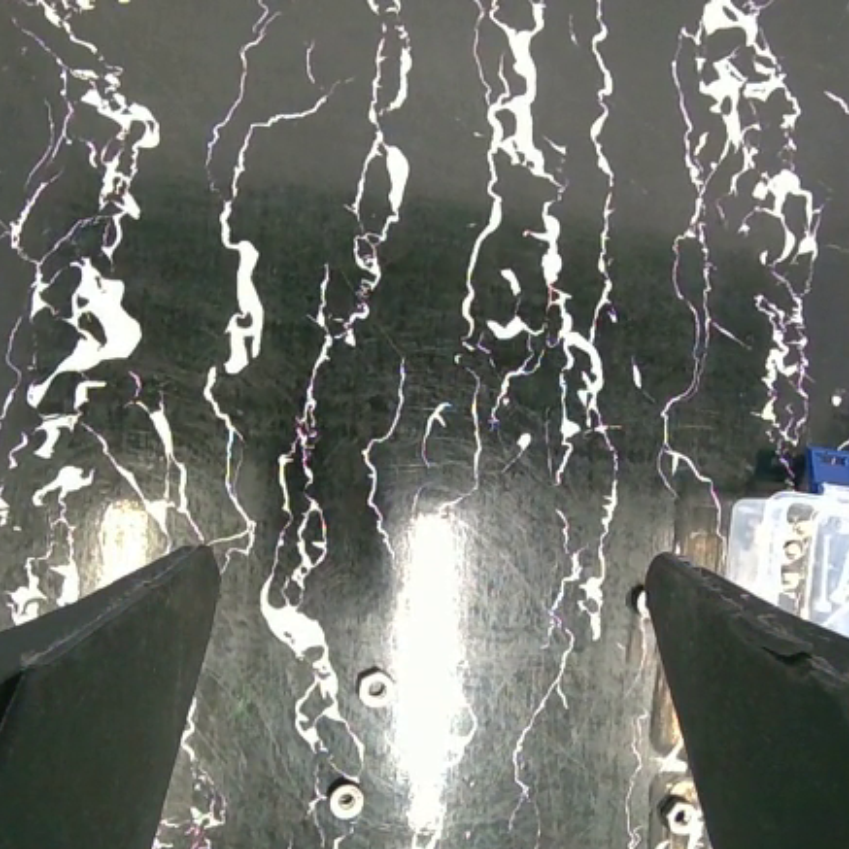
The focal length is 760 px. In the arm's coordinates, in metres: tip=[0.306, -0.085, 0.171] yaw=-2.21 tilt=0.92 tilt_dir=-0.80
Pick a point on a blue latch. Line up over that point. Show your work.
Blue latch: pixel (830, 467)
Spot straight below the gripper: (350, 536)
Error right in the image ≈ 0.208 m
Error up in the image ≈ 0.032 m
Image right, in the arm's axes = (cos(yaw), sin(yaw)) = (cos(-2.21), sin(-2.21)) = (-0.597, -0.803)
Image up, in the arm's axes = (-sin(yaw), cos(yaw)) = (0.803, -0.597)
Move = error right × image right + error up × image up = 0.208 × (-0.597, -0.803) + 0.032 × (0.803, -0.597) = (-0.098, -0.186) m
Goal = tip + move = (0.306, -0.085) + (-0.098, -0.186) = (0.208, -0.271) m
Length of the move = √((-0.098)² + (-0.186)²) = 0.210 m
Lined up to begin with (within 0.02 m)? 0.210 ≥ 0.02, so no
